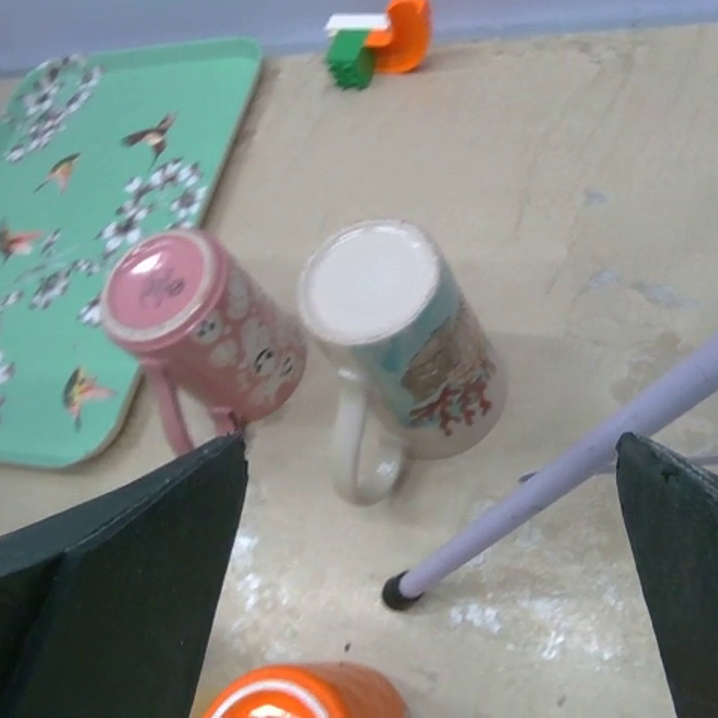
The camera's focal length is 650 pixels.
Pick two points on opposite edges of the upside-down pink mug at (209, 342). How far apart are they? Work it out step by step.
Physical span ≈ 13.6 cm
Edges: (149, 238), (255, 421)
Span in pixels = √((255 − 149)² + (421 − 238)²) = 211 px
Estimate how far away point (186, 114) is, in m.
0.630
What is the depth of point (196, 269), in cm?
38.0
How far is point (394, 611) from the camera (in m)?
0.376
